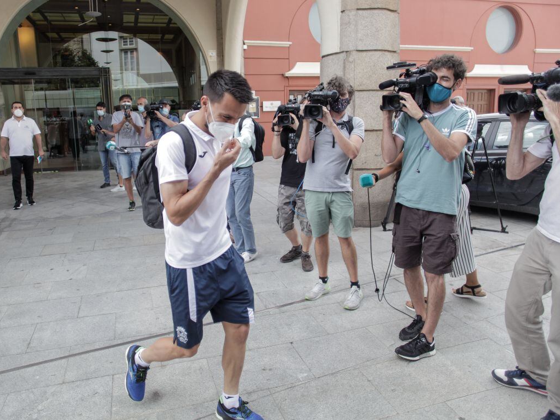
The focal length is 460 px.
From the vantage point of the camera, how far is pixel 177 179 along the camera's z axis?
7.14 feet

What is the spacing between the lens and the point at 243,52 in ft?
49.7

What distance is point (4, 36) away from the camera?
12.9 meters

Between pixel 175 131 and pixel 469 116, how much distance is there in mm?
1926

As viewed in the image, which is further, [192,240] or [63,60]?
[63,60]

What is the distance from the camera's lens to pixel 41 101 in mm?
13824

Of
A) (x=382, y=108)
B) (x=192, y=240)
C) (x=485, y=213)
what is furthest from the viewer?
(x=485, y=213)

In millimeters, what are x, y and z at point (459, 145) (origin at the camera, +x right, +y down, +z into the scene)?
(1145, -413, 2923)

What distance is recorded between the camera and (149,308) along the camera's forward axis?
4.11 m

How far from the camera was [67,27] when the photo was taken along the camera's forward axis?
1480cm

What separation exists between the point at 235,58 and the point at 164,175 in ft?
40.8

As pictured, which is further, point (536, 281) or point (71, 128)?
point (71, 128)

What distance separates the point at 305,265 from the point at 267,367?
1910 mm

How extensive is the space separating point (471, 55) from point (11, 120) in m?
15.5

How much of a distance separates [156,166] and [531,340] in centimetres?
230

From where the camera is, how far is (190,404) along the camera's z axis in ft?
9.02

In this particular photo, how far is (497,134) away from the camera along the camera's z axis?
7.05 metres

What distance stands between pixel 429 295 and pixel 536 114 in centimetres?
132

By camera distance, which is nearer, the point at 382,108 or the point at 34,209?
the point at 382,108

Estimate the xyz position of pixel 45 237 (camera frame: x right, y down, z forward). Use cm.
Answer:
(-330, 38, 653)

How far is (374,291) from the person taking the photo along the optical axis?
4326 mm

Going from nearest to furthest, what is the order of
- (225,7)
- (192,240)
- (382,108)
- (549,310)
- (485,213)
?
(192,240), (382,108), (549,310), (485,213), (225,7)

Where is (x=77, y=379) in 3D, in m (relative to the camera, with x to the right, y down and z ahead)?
(-1.32, 1.11, 3.03)
